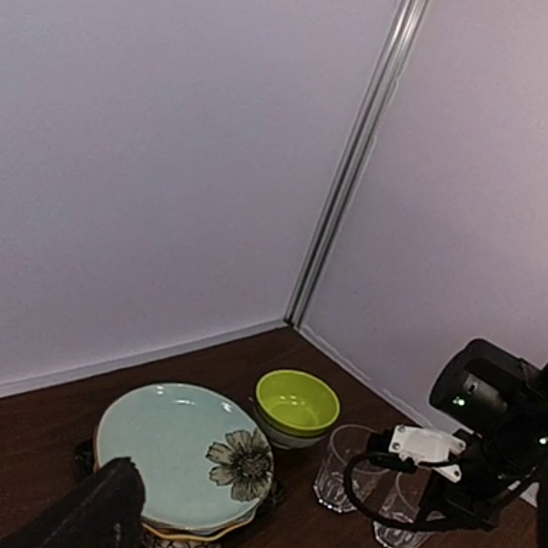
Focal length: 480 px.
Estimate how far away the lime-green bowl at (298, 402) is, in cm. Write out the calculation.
True size ≈ 11.4 cm
Edges: (257, 383), (334, 421)
Apparent size = √((334 - 257)² + (421 - 383)²) = 86 px
Distance = focal length × true size / apparent size = 480 × 11.4 / 86 = 63.6 cm
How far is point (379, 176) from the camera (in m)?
0.864
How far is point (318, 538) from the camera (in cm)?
49.1
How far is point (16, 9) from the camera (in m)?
0.356
